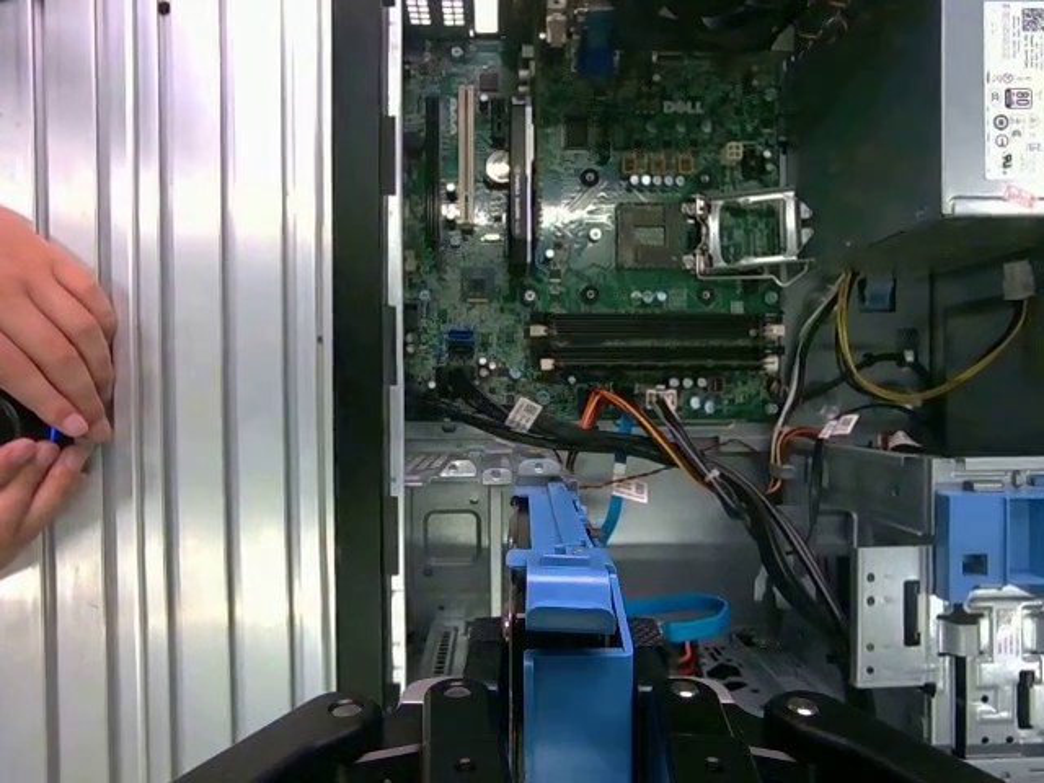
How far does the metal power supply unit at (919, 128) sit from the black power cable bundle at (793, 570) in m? ~0.216 metres
